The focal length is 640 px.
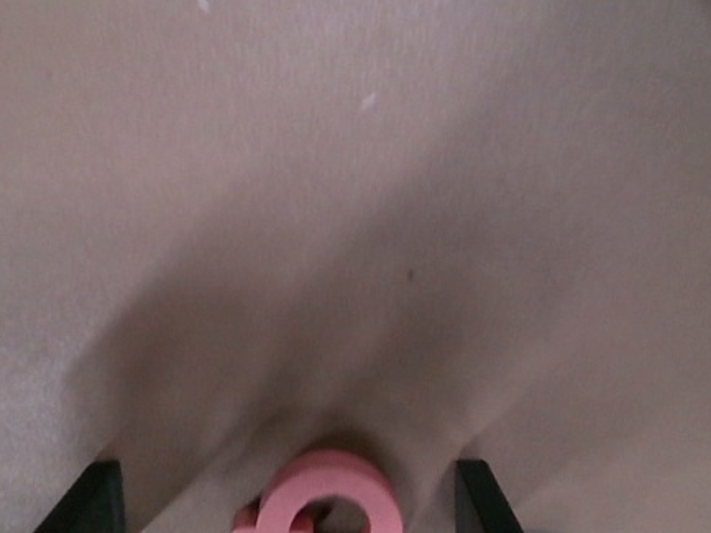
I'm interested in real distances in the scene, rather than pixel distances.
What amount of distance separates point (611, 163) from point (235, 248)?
0.084 m

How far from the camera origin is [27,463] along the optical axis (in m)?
0.146

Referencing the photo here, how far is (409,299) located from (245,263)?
0.122 feet

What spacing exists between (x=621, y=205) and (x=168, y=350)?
0.346 feet

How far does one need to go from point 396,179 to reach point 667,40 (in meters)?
0.064

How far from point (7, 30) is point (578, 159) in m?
0.124

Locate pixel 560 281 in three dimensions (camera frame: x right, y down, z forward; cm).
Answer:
(4.6, 0.3, 14.3)

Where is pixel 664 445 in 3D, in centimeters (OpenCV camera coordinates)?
(7.2, 4.2, 15.2)

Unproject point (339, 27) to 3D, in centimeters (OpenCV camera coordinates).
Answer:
(-0.3, -5.0, 13.1)

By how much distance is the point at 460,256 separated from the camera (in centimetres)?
14.1

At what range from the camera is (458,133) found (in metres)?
0.136

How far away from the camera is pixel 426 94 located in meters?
0.134

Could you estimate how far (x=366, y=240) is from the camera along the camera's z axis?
140 mm

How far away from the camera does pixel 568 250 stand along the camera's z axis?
14.2 cm

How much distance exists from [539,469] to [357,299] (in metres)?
0.060

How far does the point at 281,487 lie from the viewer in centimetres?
14.2

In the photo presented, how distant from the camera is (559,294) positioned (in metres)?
0.144

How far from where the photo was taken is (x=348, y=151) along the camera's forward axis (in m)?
0.136
